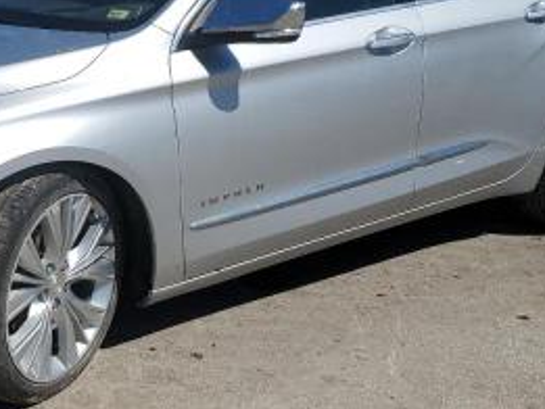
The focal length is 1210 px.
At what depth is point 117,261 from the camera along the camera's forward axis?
3.99 metres

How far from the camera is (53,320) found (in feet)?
12.3

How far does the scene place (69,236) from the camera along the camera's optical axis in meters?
3.74

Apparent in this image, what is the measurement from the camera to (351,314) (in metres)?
4.73

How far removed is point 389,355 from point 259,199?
2.37 feet

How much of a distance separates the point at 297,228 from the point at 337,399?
2.32 ft

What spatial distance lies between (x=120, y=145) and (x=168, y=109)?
23cm

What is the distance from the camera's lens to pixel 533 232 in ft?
19.1

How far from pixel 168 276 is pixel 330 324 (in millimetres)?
825

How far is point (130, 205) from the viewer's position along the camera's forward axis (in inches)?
153

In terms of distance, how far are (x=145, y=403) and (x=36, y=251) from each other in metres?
0.63

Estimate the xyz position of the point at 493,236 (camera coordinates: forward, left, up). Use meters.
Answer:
(5.77, -1.01, -0.15)

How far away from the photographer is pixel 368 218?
4.75m

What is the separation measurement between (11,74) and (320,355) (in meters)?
1.52

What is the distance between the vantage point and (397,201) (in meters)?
4.84

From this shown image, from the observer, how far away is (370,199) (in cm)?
470

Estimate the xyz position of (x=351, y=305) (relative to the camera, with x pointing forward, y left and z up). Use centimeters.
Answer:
(481, -30, -39)

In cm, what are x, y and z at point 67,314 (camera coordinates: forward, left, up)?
(380, 65, -35)
